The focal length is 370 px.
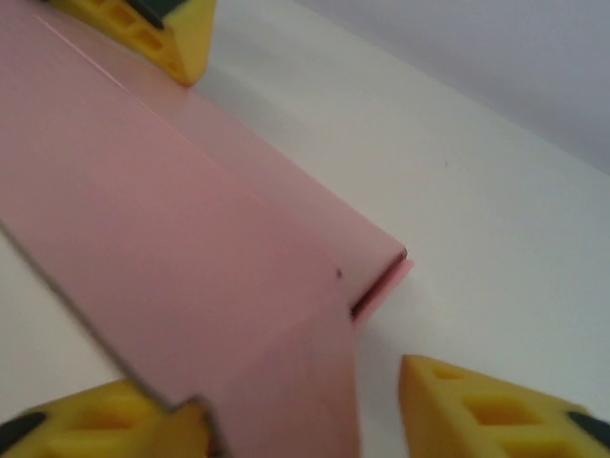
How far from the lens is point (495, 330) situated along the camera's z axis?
193 millimetres

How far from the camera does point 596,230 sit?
0.301 metres

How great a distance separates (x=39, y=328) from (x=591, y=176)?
1.521 feet

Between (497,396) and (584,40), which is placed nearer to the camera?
(497,396)

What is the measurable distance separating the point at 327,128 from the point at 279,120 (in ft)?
0.124

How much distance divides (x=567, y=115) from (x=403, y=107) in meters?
0.228

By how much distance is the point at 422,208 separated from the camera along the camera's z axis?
250mm

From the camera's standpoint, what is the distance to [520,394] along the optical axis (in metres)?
0.070

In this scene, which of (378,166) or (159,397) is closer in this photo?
(159,397)

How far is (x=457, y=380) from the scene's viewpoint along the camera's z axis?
0.250ft

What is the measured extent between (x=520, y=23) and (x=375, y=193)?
0.328 m

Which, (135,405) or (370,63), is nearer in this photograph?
(135,405)

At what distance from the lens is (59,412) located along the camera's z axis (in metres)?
0.063

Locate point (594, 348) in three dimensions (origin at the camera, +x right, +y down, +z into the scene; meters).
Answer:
(0.160, 0.067, 0.205)

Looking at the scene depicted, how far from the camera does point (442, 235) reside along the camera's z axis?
236 mm

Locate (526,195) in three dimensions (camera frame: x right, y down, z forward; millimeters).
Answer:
(183, -28, 307)

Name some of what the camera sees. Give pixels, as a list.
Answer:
- pink panel (191, 248)

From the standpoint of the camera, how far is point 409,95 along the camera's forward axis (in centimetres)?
38.0
